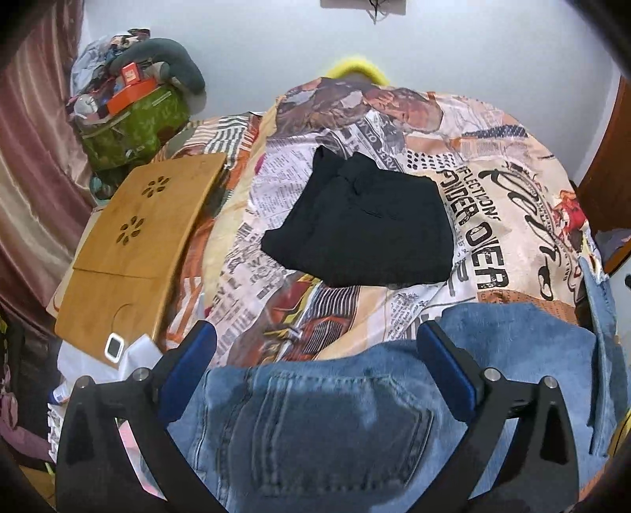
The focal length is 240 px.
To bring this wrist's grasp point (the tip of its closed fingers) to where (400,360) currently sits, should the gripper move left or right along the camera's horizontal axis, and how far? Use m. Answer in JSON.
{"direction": "right", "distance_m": 0.072}

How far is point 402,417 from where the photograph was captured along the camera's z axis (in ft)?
0.49

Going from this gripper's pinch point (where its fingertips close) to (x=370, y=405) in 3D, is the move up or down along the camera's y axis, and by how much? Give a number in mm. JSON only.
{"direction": "down", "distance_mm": 89}

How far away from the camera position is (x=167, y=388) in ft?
0.20

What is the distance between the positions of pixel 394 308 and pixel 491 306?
11.8 centimetres

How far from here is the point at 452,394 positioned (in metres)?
0.07

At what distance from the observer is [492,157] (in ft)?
1.27

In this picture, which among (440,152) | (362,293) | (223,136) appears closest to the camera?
(362,293)

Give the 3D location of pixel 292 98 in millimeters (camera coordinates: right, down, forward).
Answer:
(-59, -384, 505)

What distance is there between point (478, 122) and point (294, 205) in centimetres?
50.0

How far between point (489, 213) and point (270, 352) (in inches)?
13.83

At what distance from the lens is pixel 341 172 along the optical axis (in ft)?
1.27

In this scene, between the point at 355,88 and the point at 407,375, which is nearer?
the point at 407,375

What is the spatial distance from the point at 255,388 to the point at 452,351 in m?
0.18

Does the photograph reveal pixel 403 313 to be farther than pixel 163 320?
No

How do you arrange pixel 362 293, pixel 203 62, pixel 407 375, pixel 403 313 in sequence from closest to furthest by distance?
pixel 407 375 < pixel 403 313 < pixel 362 293 < pixel 203 62

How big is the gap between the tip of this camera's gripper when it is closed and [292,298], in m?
0.17

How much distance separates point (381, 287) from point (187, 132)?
0.80 metres

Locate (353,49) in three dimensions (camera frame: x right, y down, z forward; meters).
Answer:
(0.188, -1.042, 0.896)

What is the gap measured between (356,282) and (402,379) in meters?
0.15

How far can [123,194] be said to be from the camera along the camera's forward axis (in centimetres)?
46.5

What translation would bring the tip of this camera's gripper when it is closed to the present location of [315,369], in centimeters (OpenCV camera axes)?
(-0.1, 7.0, 7.2)

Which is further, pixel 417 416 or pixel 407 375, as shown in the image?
pixel 407 375

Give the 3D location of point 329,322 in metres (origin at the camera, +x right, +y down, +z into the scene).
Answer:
(0.016, 0.081, 0.278)

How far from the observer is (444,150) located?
448 millimetres

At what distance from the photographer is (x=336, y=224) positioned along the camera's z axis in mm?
342

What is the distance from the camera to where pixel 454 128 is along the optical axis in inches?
17.75
